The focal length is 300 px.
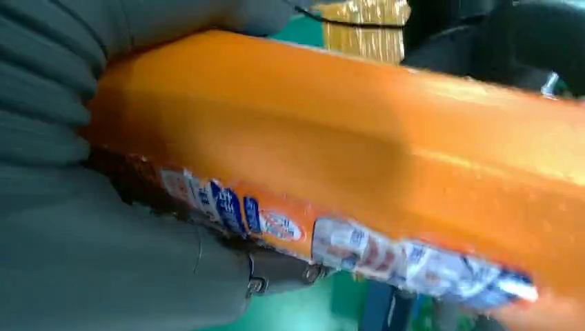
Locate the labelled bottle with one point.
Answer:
(345, 138)

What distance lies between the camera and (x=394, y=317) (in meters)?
0.694
